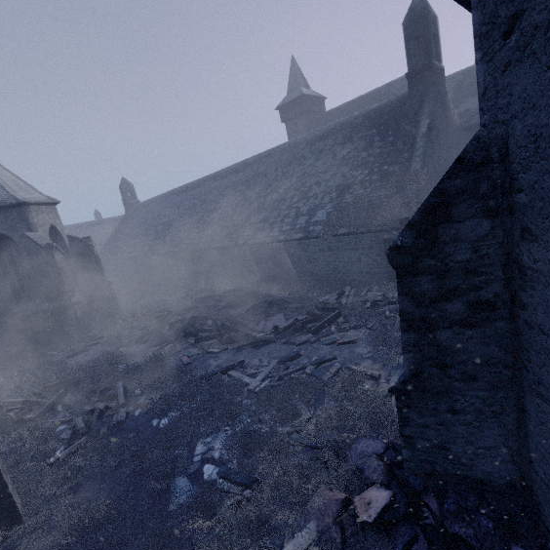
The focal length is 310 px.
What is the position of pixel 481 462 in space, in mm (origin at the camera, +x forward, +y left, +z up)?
(3845, -2621, -2380)

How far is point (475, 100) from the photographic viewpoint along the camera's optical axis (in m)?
22.4

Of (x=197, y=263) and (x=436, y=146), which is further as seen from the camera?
(x=197, y=263)

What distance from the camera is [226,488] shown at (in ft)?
18.2

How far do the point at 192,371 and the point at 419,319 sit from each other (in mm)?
8784

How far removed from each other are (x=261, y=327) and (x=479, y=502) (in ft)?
30.7

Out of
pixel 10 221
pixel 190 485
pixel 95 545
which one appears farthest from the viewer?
pixel 10 221

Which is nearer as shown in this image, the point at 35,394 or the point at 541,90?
the point at 541,90

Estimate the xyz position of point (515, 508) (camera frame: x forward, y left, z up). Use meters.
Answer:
(3.81, -3.04, -2.95)

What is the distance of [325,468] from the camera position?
5673 mm

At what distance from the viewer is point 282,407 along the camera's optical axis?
741 centimetres

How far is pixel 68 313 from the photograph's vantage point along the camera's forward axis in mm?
16652

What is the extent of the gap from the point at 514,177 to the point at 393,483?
4.30m

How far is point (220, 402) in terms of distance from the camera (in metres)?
8.19

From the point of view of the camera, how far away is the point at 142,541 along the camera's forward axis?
4.97m

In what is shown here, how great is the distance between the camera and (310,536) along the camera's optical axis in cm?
447

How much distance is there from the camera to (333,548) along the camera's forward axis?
412 cm

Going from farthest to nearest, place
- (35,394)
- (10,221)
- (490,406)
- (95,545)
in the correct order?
(10,221)
(35,394)
(95,545)
(490,406)

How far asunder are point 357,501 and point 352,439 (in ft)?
5.58

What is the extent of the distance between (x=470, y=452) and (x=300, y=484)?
2703 millimetres

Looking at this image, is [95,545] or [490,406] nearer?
[490,406]

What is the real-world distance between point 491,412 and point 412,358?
1.06 metres

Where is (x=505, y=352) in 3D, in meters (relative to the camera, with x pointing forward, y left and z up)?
(3.35, -2.56, -0.86)
